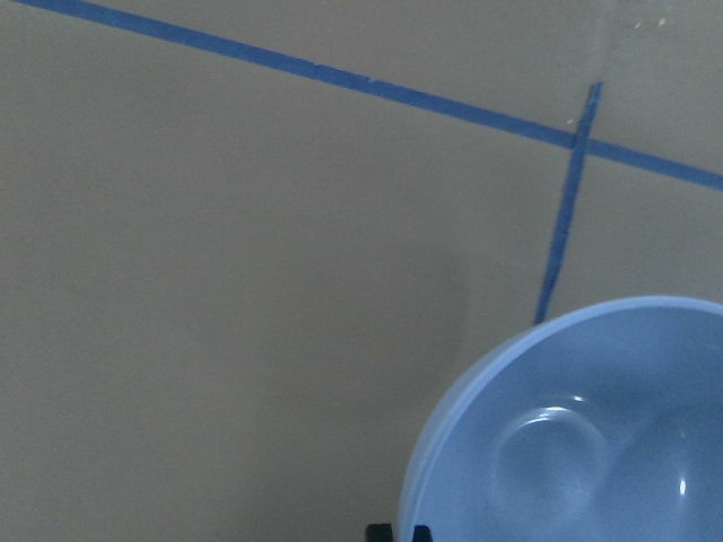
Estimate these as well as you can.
**Could you check if the spot at pixel (364,315) is closer to the camera than 20 cm? True or false?**
false

**Could you check if the spot at pixel (572,393) is closer to the camera than 40 cm? True or false?**
true

**Could you check if the spot at pixel (424,102) is closer to the camera than 15 cm? True or false?**
false

**Could you check if the spot at pixel (156,159) is closer to the camera than 60 cm? True or false?**
true

